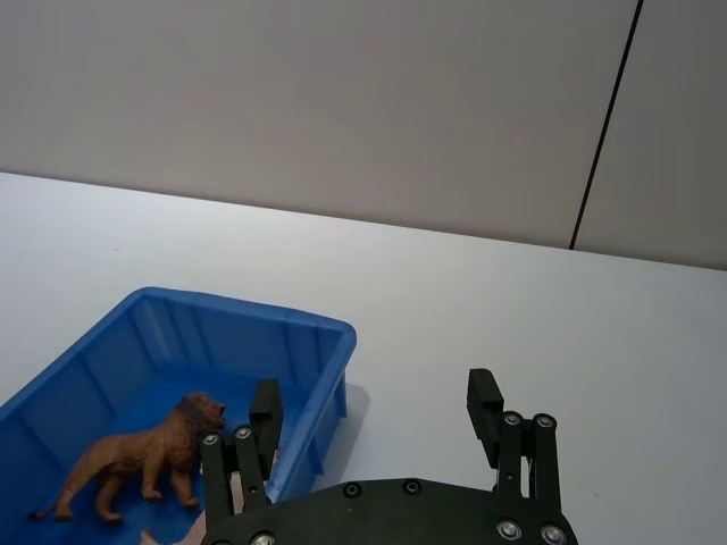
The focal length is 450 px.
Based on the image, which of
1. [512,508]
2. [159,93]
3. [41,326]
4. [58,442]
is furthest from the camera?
[159,93]

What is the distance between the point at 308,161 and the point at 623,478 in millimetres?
425

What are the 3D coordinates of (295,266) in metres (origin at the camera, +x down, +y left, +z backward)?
(-0.007, 0.070, -0.476)

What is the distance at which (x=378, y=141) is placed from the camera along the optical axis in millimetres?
485

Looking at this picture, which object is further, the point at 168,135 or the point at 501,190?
the point at 168,135

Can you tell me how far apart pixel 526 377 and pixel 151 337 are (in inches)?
11.65

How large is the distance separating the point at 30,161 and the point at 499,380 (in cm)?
71.2

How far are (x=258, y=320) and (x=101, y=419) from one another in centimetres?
12.9

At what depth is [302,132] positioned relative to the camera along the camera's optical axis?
1.655ft

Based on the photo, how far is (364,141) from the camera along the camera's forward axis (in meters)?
0.49

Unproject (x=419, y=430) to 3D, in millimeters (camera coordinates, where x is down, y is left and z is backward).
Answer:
(113, -41, -320)

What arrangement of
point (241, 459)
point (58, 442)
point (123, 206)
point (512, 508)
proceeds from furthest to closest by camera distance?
point (123, 206) > point (58, 442) > point (241, 459) > point (512, 508)

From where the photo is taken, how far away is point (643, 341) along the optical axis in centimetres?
37.3

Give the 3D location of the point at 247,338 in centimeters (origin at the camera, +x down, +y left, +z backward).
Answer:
(4.9, 8.5, -33.0)

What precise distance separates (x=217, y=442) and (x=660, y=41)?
43.6cm

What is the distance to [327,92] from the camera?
470 millimetres

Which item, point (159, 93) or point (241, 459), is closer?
point (241, 459)

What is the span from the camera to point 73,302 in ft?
1.46

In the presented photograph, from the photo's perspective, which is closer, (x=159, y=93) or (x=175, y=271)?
(x=175, y=271)

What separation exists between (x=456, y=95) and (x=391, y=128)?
0.07 metres

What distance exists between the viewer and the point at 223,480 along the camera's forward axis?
0.13m

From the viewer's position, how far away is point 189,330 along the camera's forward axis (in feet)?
1.12

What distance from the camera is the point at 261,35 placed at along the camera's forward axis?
18.00 inches
